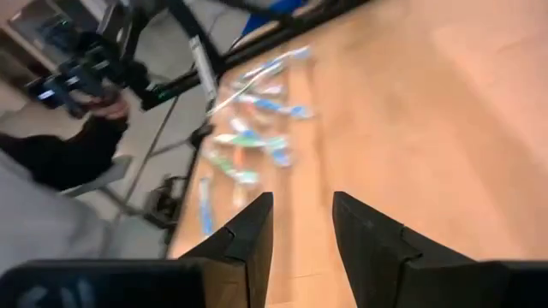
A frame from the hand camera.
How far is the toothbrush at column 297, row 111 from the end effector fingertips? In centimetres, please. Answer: Approx. 35.6 cm
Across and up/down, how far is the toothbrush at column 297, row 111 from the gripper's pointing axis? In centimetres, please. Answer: Right 2.5 cm and down 3.7 cm
